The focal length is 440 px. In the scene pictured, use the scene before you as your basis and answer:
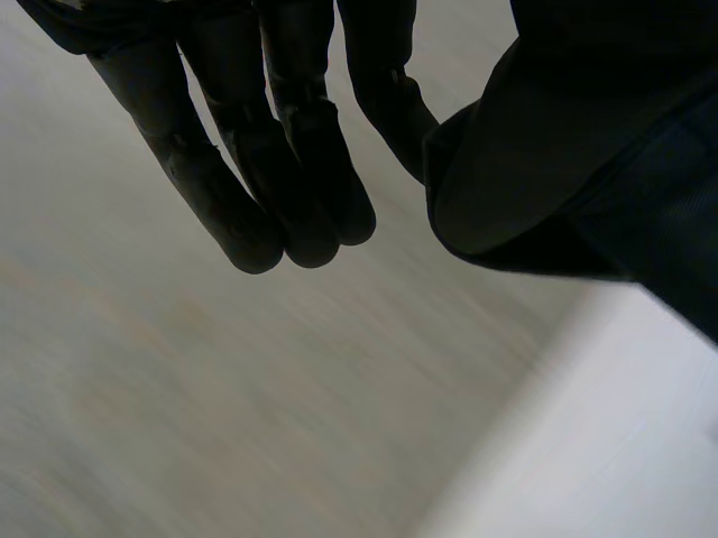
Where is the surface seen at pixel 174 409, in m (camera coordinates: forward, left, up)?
(0.521, 0.221, -0.163)

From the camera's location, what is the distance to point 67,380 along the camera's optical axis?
0.51 meters

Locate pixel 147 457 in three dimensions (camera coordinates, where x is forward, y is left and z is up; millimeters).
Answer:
(509, 248, -216)

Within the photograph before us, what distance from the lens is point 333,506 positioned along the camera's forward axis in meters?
0.53

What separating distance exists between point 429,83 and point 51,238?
1.763 ft

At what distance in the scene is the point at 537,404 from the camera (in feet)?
1.94

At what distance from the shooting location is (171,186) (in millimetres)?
557

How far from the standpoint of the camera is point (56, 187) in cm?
53.8

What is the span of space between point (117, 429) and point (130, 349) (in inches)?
3.68

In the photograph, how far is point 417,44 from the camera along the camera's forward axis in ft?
2.09

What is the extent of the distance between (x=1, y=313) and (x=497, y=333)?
0.61m

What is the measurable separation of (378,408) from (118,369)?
12.49 inches

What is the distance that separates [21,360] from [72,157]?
0.825 feet

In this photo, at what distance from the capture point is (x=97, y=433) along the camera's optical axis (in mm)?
505

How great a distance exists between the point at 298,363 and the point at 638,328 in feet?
1.57

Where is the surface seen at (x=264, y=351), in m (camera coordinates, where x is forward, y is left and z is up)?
(0.545, 0.119, -0.097)

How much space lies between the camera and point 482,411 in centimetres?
57.7

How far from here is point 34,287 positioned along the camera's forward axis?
51.8 centimetres
